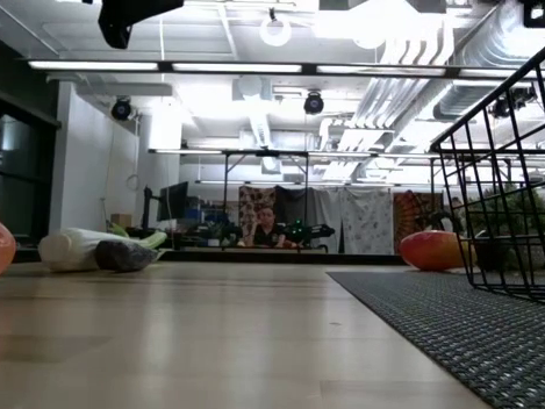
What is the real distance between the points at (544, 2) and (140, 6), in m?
0.45
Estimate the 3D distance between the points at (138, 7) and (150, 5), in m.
0.01
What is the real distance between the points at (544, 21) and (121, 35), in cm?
47.6
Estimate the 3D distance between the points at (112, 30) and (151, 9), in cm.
5.9
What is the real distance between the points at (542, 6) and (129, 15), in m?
0.46
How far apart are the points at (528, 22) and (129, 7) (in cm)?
44.4
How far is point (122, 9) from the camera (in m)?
0.44
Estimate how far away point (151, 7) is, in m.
0.44
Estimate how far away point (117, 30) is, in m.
0.46
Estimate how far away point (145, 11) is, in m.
0.44
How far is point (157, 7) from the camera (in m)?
0.44
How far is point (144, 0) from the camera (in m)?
0.44
